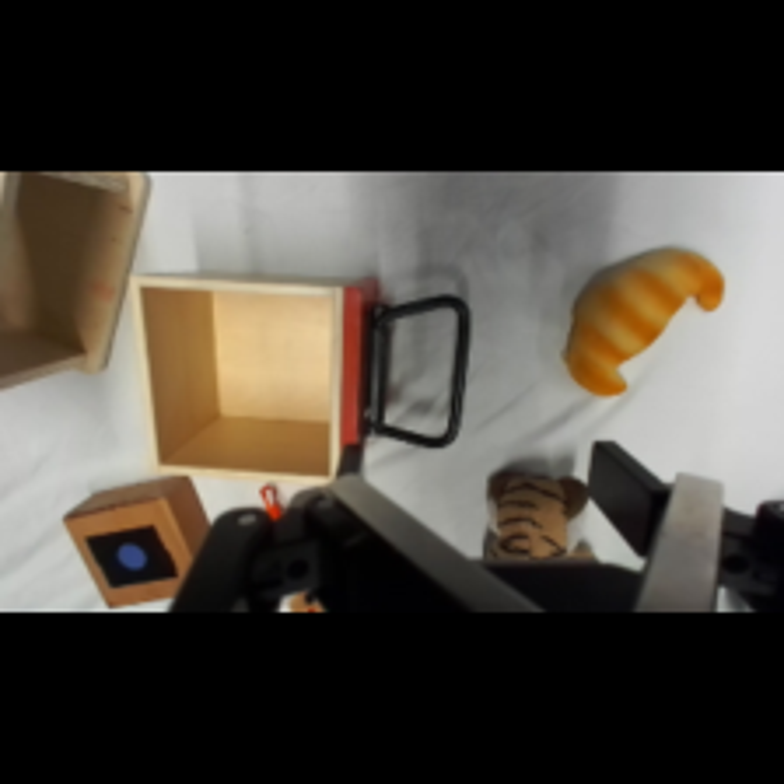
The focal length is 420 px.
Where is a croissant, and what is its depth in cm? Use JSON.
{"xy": [624, 309], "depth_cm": 25.5}
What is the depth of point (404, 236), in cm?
29.1
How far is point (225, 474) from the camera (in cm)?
26.0
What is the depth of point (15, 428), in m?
0.347
